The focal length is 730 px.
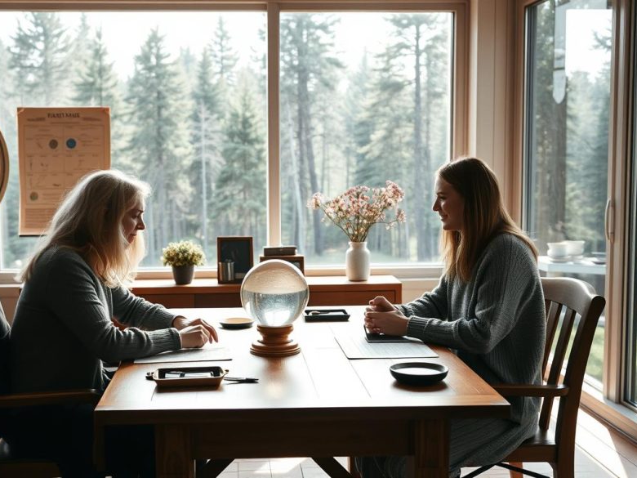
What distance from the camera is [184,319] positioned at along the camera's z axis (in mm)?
2474

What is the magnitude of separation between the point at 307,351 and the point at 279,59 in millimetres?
2730

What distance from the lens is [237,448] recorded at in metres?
1.67

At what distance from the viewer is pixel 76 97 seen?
4.36m

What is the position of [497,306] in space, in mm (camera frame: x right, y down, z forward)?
(513, 192, 2121)

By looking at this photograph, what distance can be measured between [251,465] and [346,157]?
2167 mm

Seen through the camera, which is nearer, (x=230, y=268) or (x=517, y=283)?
(x=517, y=283)

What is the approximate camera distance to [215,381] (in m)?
1.75

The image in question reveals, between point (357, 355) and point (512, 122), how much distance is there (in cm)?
277

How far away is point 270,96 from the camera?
175 inches

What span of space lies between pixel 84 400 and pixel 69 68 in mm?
2970

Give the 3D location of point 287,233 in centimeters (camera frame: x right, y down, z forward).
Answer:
(-20, -4, 459)

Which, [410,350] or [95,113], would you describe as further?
[95,113]

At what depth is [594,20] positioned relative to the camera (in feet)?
11.9

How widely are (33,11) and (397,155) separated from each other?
238 centimetres

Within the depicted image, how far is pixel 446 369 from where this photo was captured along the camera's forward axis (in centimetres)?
183

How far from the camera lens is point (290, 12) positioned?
4435 millimetres

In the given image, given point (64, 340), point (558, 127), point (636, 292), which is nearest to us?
point (64, 340)

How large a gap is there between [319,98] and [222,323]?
7.83 ft

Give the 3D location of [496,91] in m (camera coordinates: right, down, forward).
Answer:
(1.07, -0.88, 4.42)

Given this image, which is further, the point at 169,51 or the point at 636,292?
the point at 169,51

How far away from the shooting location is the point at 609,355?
3483 mm

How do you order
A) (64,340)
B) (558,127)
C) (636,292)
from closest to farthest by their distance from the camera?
(64,340)
(636,292)
(558,127)
